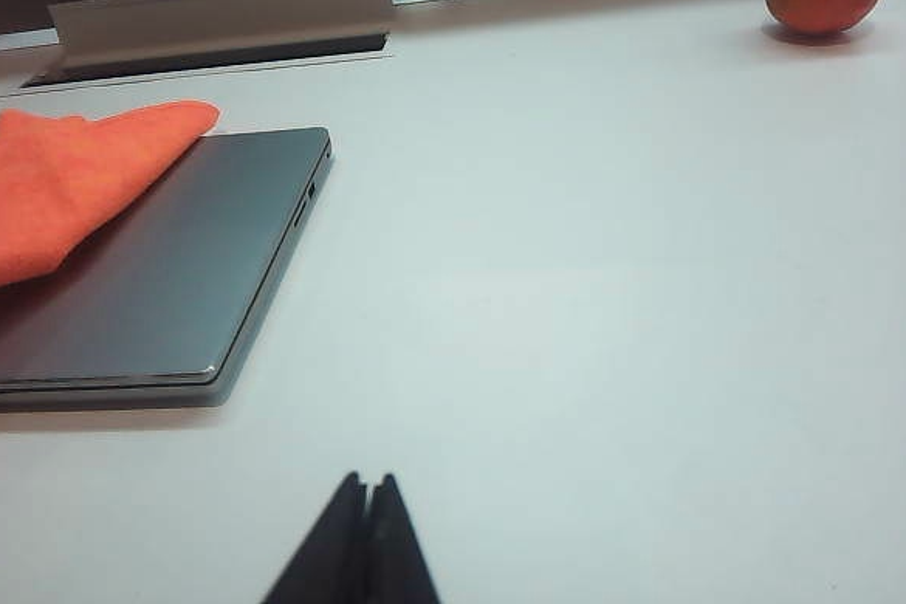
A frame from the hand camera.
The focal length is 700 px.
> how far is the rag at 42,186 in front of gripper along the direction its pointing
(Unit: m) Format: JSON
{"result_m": 0.280}
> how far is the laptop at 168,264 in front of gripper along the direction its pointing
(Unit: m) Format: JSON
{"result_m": 0.238}
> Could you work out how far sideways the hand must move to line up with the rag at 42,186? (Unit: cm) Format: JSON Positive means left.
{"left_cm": 21.6}
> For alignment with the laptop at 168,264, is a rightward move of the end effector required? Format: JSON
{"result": false}
